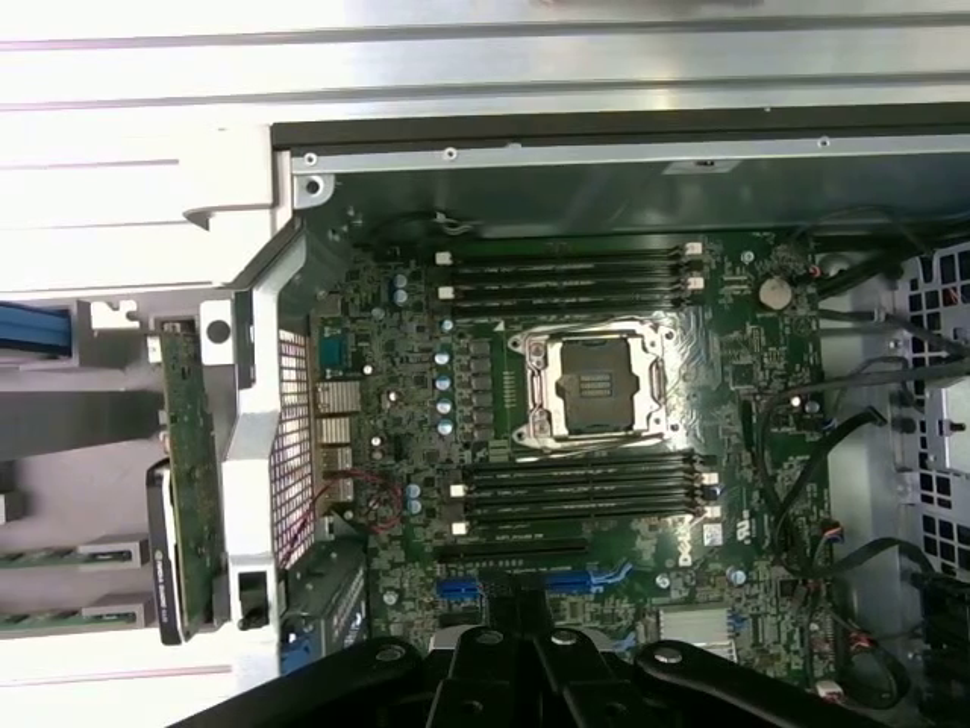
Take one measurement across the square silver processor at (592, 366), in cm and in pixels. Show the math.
Actual span ≈ 7.0 cm
Opposite edges: (589, 325), (599, 442)
Apparent span = √((599 - 589)² + (442 - 325)²) = 117 px
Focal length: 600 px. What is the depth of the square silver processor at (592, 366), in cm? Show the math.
Depth = focal length · actual span / apparent span = 600 · 7.0 / 117 = 35.9 cm
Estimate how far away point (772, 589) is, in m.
0.362
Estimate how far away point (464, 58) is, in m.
0.384
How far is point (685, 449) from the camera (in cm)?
36.1
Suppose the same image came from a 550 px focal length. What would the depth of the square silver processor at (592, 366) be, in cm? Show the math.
Depth = focal length · actual span / apparent span = 550 · 7.0 / 117 = 32.9 cm
